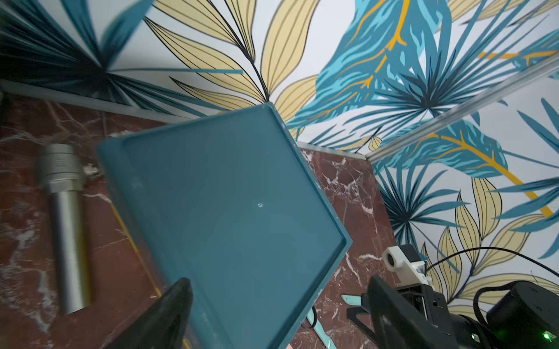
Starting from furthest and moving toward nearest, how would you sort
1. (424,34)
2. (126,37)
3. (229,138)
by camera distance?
(424,34)
(126,37)
(229,138)

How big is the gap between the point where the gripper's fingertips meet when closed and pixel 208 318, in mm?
78

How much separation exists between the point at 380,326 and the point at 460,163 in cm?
78.4

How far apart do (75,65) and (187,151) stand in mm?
303

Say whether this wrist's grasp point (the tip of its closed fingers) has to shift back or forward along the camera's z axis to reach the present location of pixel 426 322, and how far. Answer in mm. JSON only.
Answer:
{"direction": "back", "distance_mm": 29}

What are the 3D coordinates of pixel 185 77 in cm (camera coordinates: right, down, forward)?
(-17.1, -16.7, 36.0)

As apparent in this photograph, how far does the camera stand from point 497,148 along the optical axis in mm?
570

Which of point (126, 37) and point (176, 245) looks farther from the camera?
point (126, 37)

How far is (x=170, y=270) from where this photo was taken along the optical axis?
13.5cm

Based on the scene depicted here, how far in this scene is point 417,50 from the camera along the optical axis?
0.411 m

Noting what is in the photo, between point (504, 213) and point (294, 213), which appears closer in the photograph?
point (294, 213)

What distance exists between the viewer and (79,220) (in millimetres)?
261

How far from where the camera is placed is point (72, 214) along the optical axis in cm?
25.6

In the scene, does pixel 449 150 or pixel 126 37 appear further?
pixel 449 150

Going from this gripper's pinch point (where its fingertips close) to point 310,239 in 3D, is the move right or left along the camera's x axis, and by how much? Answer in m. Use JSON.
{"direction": "right", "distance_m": 0.035}

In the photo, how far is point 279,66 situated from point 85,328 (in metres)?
0.473

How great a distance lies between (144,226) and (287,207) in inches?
5.08

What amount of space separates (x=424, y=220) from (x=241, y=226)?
30.77 inches

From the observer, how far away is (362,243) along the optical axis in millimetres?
620

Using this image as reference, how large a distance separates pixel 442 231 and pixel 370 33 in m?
0.652

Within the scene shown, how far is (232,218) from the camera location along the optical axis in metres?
0.175

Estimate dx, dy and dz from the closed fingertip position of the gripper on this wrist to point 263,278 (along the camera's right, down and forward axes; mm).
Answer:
(-14, 35, 76)

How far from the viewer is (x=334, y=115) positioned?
1.842 ft

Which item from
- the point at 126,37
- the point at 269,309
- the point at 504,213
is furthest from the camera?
the point at 504,213

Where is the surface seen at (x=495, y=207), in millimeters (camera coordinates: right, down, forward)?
(629, 91, 565)

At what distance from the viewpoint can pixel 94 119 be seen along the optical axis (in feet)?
1.099

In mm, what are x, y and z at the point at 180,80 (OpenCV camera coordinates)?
(-183, -163, 362)
